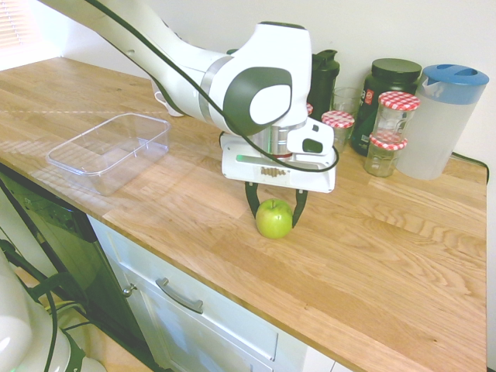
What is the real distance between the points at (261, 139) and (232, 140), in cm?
6.9
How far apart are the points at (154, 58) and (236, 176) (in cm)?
24.2
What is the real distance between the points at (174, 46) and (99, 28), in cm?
11.4
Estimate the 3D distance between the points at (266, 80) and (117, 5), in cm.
16.7
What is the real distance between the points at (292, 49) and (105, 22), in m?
0.217
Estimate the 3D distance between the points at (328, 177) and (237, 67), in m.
0.236
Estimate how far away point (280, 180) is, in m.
0.526
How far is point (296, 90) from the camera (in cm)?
41.7
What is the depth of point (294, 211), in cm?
56.4
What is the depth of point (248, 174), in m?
0.539
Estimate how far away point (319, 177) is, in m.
0.500
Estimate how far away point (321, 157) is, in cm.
47.0
